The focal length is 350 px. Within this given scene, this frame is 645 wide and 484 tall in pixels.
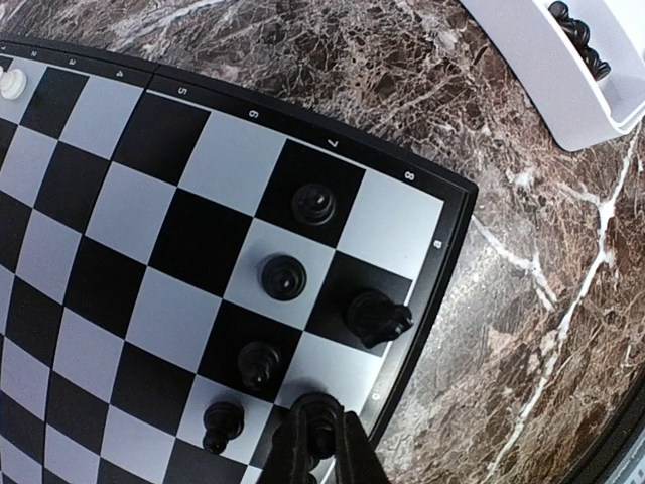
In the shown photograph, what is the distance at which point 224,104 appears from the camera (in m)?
0.123

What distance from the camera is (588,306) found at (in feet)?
0.487

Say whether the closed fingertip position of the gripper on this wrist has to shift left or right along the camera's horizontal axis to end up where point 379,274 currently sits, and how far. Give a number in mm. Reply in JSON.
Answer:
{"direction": "right", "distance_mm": 21}

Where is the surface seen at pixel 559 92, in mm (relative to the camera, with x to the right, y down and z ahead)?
(118, -72, 126)

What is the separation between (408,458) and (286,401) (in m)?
0.074

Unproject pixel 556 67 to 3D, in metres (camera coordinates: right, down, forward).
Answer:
(0.113, -0.082, 0.119)

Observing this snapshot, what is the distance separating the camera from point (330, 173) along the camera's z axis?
0.124m

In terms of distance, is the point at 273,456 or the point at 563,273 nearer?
the point at 273,456

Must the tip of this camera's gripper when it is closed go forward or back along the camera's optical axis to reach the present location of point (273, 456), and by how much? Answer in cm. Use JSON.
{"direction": "back", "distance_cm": 2.4}

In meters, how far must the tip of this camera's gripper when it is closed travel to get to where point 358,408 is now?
0.035

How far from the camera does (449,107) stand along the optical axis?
14.5 centimetres

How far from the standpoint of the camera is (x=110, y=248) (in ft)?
0.389

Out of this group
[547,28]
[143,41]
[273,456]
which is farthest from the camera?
[143,41]

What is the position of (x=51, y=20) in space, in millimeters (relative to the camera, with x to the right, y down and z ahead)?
(-154, -131, 133)

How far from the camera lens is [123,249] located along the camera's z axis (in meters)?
0.119

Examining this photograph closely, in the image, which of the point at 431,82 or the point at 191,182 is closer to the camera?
the point at 191,182

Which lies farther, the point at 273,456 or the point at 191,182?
the point at 191,182

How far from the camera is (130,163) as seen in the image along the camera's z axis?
12.0 cm

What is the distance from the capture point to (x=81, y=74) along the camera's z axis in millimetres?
119

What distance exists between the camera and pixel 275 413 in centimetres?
12.1

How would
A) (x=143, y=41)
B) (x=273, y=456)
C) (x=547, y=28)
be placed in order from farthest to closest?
(x=143, y=41)
(x=547, y=28)
(x=273, y=456)

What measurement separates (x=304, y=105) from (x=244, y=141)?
0.036 m

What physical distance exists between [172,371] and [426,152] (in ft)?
0.455

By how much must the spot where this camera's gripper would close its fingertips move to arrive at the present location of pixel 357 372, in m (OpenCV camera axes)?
(0.014, -0.006, 0.031)

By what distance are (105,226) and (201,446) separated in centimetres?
9.6

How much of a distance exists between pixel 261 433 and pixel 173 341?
0.049 meters

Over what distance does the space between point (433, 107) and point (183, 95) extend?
0.109 metres
